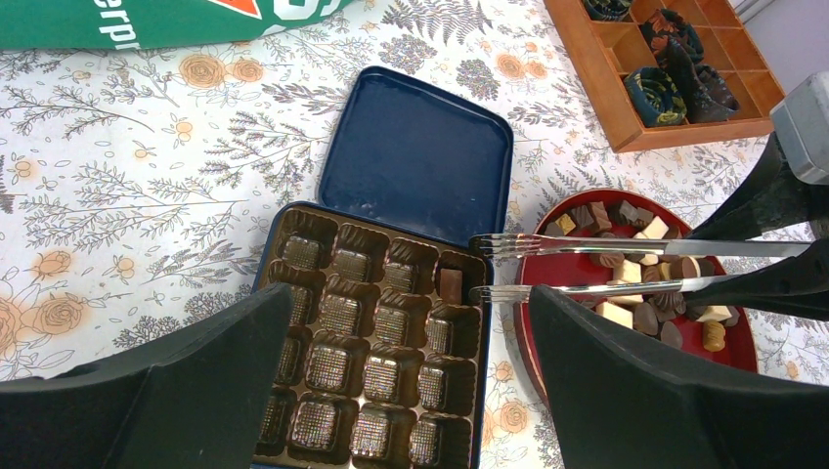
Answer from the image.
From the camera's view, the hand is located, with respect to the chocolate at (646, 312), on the left.
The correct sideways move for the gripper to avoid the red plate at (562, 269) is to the left.
